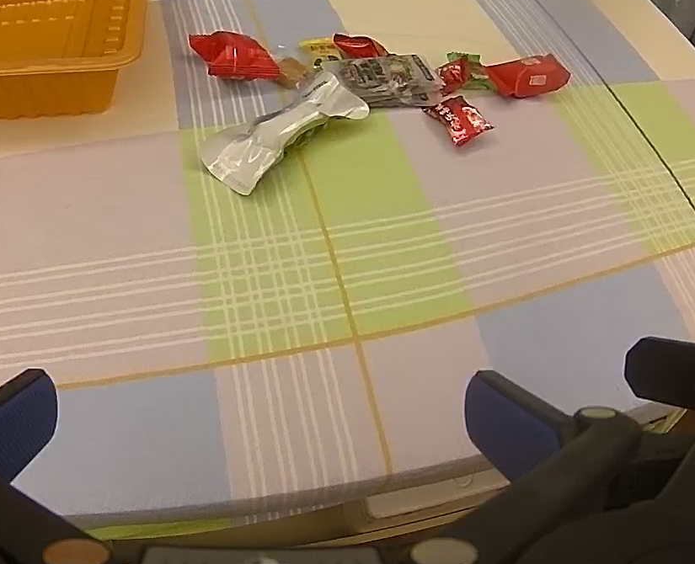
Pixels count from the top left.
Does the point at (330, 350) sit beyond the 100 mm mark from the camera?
yes

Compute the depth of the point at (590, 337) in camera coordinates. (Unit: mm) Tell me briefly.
The point at (590, 337) appears at a camera distance of 363 mm.

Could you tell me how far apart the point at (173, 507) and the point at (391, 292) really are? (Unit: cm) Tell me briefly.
The distance of the point at (173, 507) from the point at (391, 292) is about 17 cm.

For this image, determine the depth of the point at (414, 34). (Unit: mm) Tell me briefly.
Measured from the camera, the point at (414, 34) is 510 mm away.

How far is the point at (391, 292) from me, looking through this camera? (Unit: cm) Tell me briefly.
In this image, the depth of the point at (391, 292) is roughly 36 cm.

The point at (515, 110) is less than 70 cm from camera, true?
yes

